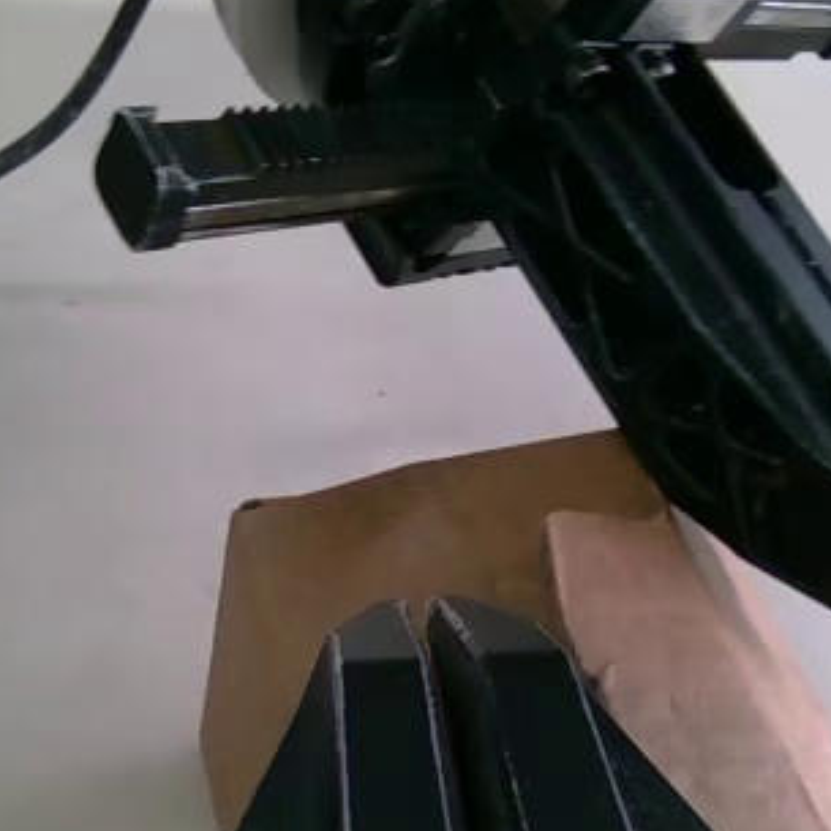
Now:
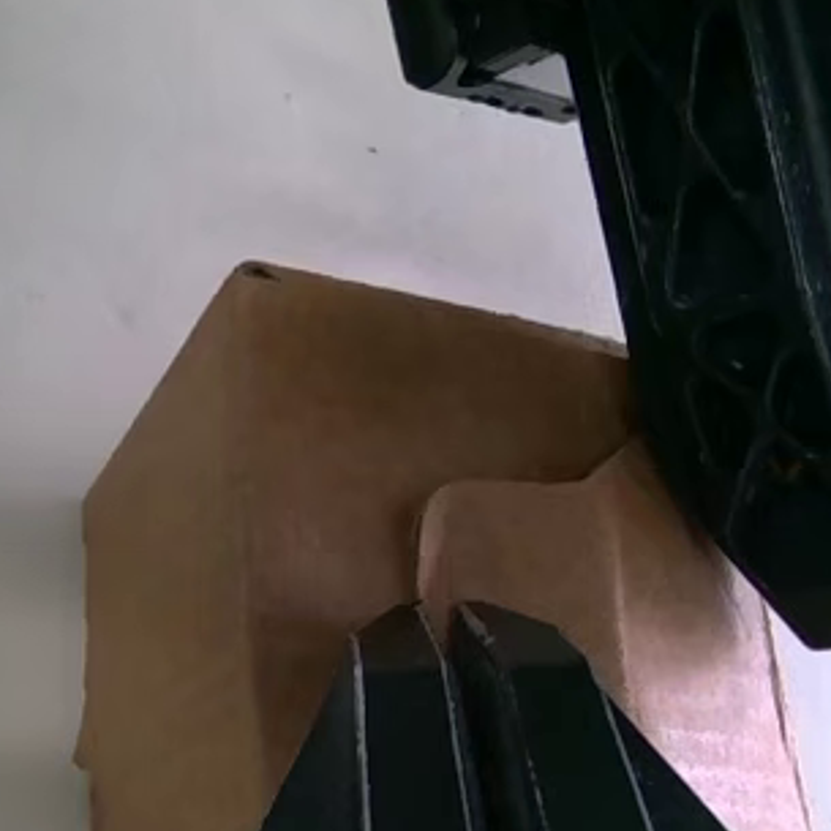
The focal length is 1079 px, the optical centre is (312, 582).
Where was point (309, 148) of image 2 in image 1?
[324, 408]
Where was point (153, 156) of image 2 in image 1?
[199, 457]
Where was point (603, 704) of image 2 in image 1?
on the gripper
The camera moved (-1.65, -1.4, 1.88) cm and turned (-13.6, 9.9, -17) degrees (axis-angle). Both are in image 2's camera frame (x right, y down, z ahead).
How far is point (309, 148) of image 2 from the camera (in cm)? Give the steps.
Same point in image 1: (324, 408)
Lens distortion: small
Corrected for the turn = (324, 408) rotated by (13.6, -9.9, 17) degrees = (227, 113)
Shift in x = 227 − 309 = -82 px
Pixels from centre = 227 − 312 = -85 px
Depth = (focal length × move right − pixels from centre × move ahead) ÷ shift = (1079 × (-1.65) − (-85) × 1.88) ÷ (-82) = (-1780.35 − (-159.8)) ÷ (-82) = -1620.55 ÷ (-82) = 19.8 cm
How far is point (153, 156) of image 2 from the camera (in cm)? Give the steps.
Same point in image 1: (199, 457)
Lens distortion: small
Corrected for the turn = (199, 457) rotated by (13.6, -9.9, 17) degrees = (80, 119)
Shift in x = 80 − 153 = -73 px
Pixels from centre = 80 − 312 = -232 px
Depth = (focal length × move right − pixels from centre × move ahead) ÷ shift = (1079 × (-1.65) − (-232) × 1.88) ÷ (-73) = (-1780.35 − (-436.16)) ÷ (-73) = -1344.19 ÷ (-73) = 18.4 cm
